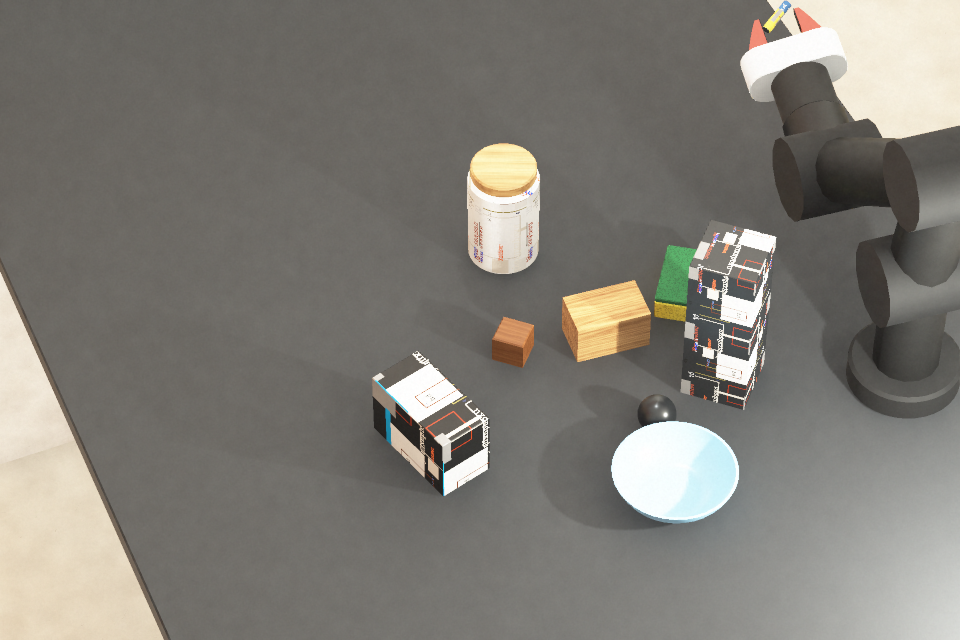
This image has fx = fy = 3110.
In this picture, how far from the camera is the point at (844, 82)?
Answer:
16.8 feet.
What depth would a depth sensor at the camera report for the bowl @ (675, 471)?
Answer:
11.0 feet.
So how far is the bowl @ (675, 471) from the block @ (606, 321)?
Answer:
0.6 feet.
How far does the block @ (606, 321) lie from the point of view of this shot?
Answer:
11.3 feet.
